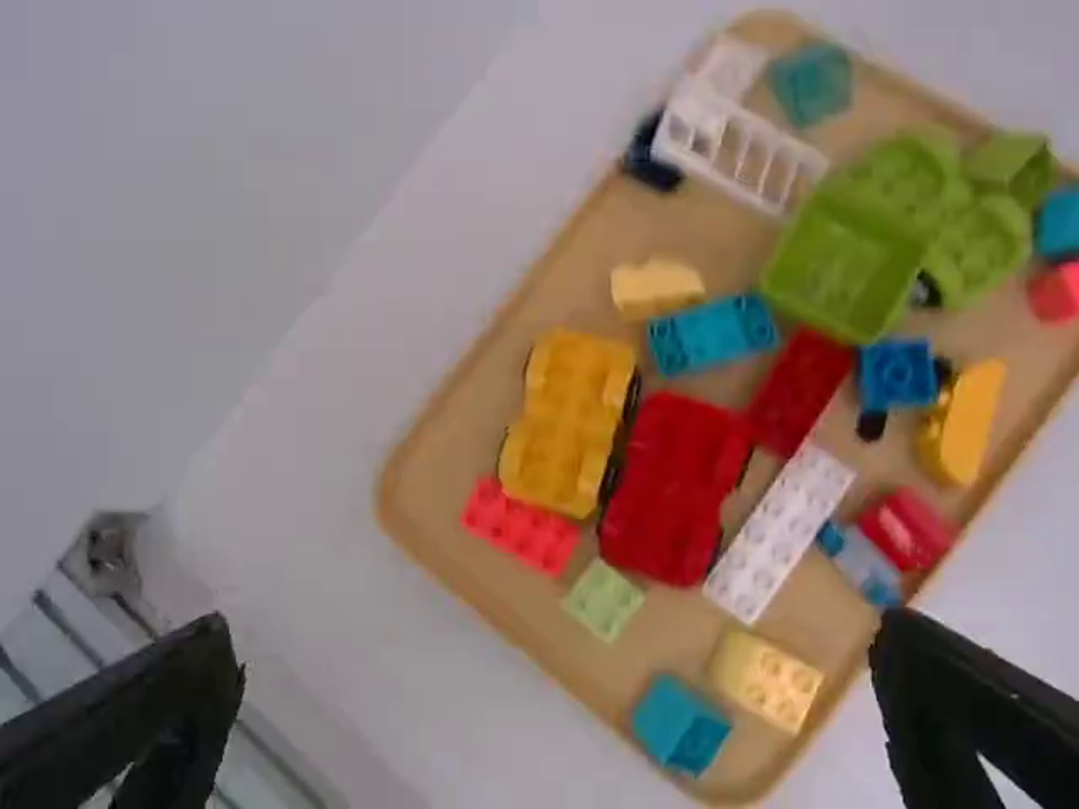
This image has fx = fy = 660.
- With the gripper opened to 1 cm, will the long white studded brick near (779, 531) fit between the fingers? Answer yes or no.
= No
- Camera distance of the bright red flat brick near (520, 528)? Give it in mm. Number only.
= 367
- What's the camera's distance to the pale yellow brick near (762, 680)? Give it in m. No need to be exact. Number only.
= 0.33
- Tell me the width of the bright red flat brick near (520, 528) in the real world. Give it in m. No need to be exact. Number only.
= 0.03
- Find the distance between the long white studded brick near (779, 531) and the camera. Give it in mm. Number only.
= 341
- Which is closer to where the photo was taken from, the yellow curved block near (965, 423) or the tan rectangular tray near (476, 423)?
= yellow curved block
